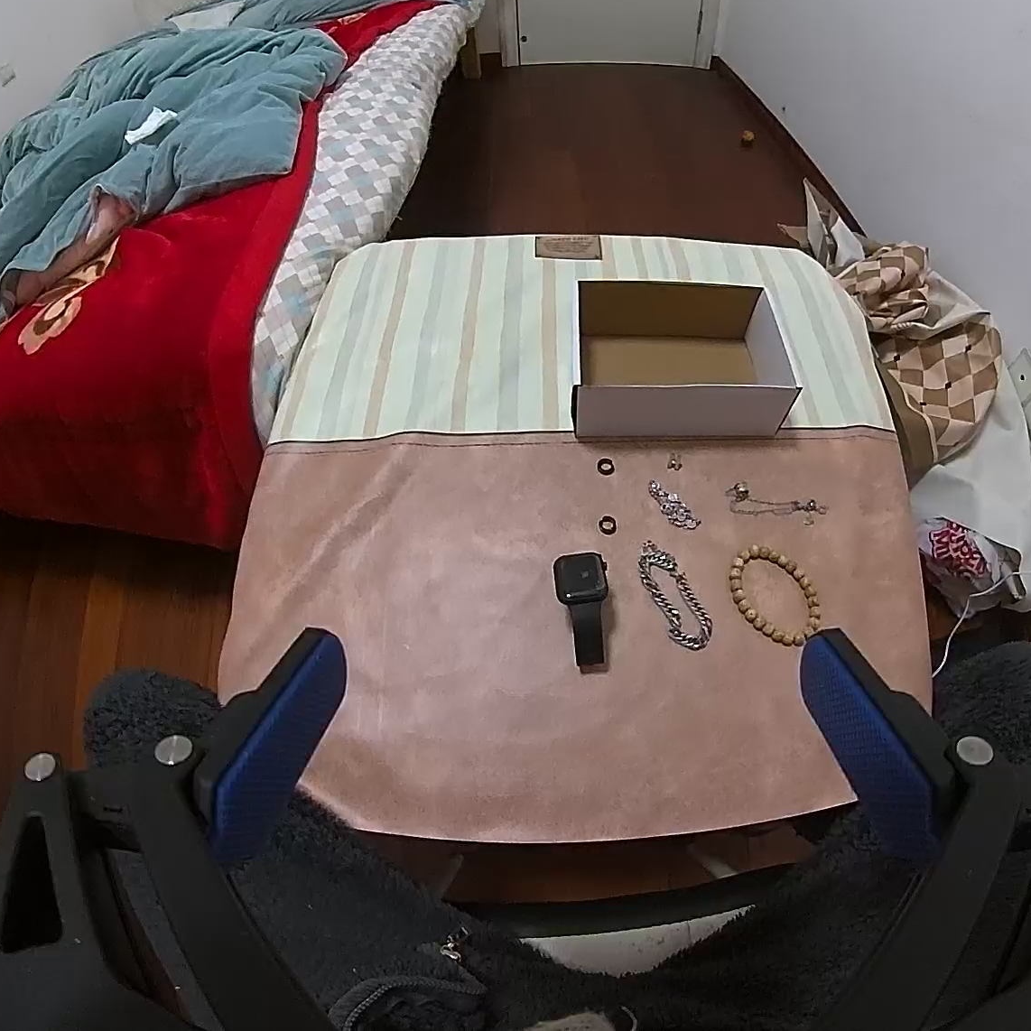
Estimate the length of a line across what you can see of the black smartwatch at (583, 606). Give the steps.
Real size ~ 8.2 cm
Opposite edges: (577, 553), (591, 671)
Apparent size = sqrt((591 - 577)**2 + (671 - 553)**2) = 119 px
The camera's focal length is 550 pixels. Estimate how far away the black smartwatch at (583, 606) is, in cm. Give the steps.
Depth = focal length * real size / apparent size = 550 * 8.2 / 119 = 37.9 cm
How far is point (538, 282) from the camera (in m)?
0.57
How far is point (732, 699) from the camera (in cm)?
36.3
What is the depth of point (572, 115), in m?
1.69
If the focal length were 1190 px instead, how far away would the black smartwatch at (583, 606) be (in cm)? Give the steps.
Depth = focal length * real size / apparent size = 1190 * 8.2 / 119 = 82.0 cm
